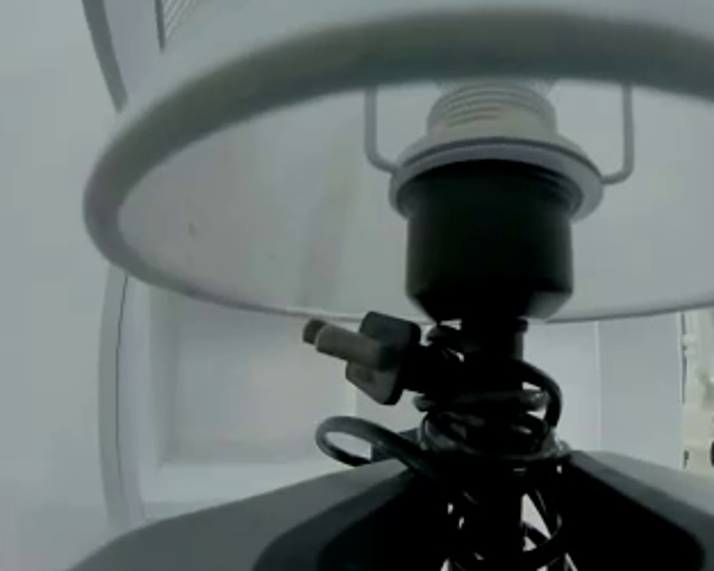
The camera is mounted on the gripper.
Query: Find the depth of the surface at column 269, row 330.
Result: About 577 mm
Query: Depth estimate for the surface at column 278, row 449, please.
Result: About 555 mm
Query: Please tell me the depth of the surface at column 228, row 408 as seen from the camera.
Result: About 535 mm
Query: What distance separates the surface at column 690, row 374 from the camera?
Result: About 981 mm
Query: Checking: how far is the surface at column 226, row 333 from the surface at column 278, row 449?
Result: About 195 mm
Query: Distance of the surface at column 701, row 399 from the lens?
Result: About 965 mm
Query: How far from the camera would you say the surface at column 219, row 326 is?
Result: About 549 mm
